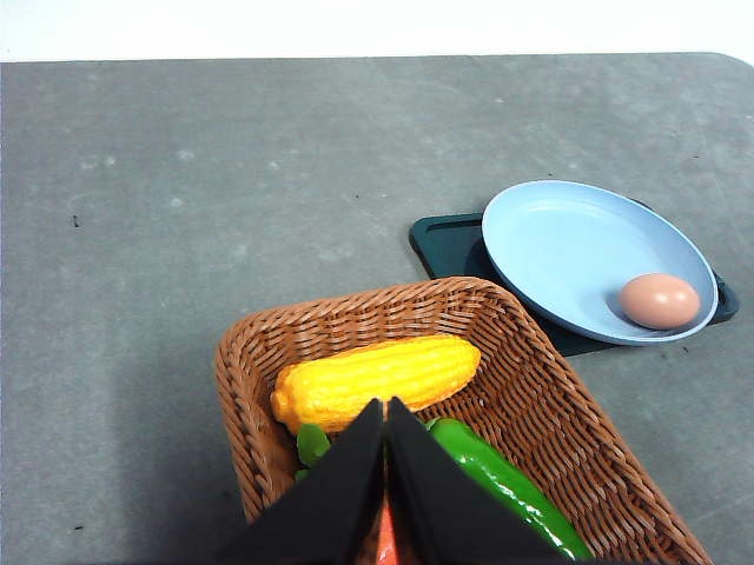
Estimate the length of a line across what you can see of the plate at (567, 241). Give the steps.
Physical span ≈ 20.0 cm
Edges: (486, 207), (709, 319)
Apparent span = sqrt((709 - 486)^2 + (319 - 207)^2) = 250 px
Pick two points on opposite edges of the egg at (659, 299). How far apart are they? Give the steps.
Physical span ≈ 4.5 cm
Edges: (659, 273), (659, 328)
Apparent span = 328 - 273 = 55 px
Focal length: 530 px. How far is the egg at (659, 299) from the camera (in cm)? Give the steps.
Distance = focal length * physical span / apparent span = 530 * 4.5 / 55 = 43.4 cm
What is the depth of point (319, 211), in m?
0.493
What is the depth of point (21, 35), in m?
0.569
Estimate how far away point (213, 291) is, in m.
0.407
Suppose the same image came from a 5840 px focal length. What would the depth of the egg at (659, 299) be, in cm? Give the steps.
Distance = focal length * physical span / apparent span = 5840 * 4.5 / 55 = 477.8 cm
